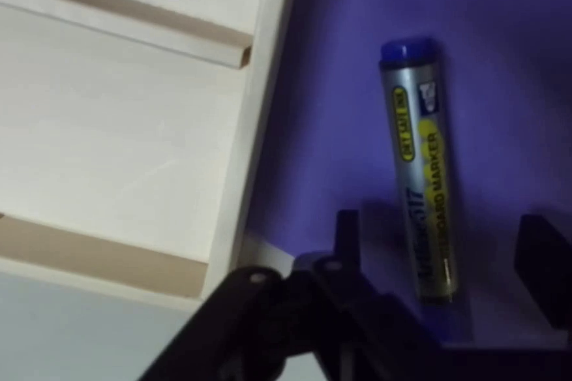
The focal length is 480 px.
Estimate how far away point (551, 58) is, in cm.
16.1
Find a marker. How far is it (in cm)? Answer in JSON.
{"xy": [421, 158], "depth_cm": 15.5}
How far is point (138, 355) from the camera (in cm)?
20.6
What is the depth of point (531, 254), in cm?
15.6
